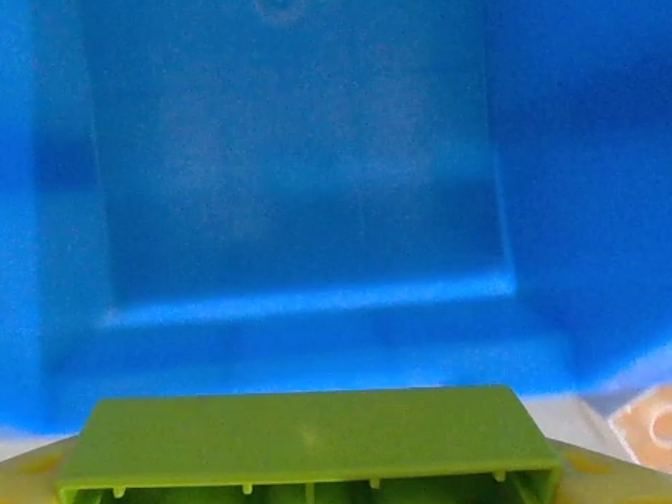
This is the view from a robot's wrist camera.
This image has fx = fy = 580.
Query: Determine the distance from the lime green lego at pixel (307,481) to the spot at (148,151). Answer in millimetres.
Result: ~136mm
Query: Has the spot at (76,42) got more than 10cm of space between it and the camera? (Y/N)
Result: Y
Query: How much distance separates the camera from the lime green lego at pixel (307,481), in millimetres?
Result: ~72mm
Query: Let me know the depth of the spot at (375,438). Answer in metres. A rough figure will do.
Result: ~0.08m
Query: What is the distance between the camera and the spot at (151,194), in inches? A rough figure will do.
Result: ~7in
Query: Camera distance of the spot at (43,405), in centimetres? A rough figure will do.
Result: ~13cm
